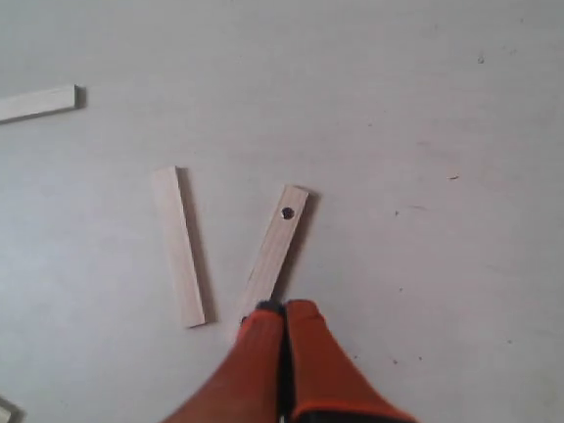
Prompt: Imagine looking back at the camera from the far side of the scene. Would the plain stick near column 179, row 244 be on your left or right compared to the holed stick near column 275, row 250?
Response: Right

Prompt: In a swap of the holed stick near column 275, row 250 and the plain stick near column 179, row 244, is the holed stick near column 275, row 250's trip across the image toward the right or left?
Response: Left

